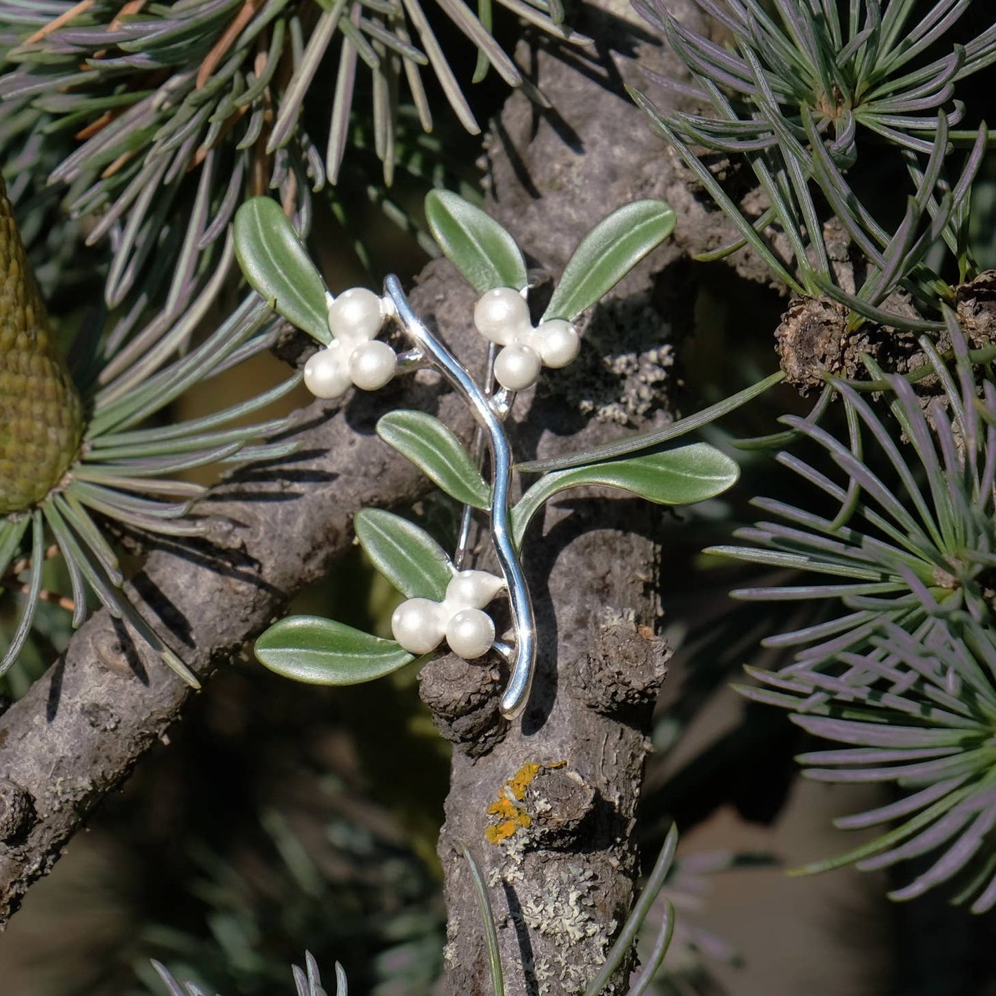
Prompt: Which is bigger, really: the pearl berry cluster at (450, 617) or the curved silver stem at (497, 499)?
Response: The curved silver stem wins.

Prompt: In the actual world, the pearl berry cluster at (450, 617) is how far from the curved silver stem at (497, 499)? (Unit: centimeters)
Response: Roughly 1.4 centimeters.

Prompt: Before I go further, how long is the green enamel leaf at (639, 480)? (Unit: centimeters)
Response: close to 2.5 centimeters

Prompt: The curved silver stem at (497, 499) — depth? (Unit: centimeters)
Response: The camera is 17.3 centimeters from the curved silver stem at (497, 499).

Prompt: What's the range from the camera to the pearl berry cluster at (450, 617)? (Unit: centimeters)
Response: Looks like 17.3 centimeters.

